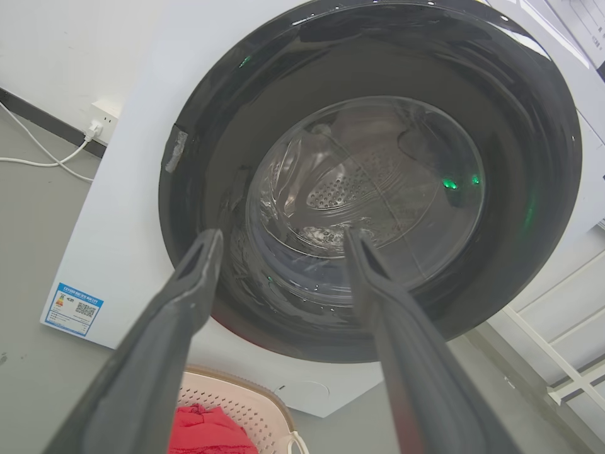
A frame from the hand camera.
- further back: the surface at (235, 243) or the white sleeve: white sleeve not visible
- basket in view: yes
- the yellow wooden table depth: yellow wooden table not found
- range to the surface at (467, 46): 29.7 cm
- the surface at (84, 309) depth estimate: 48.7 cm
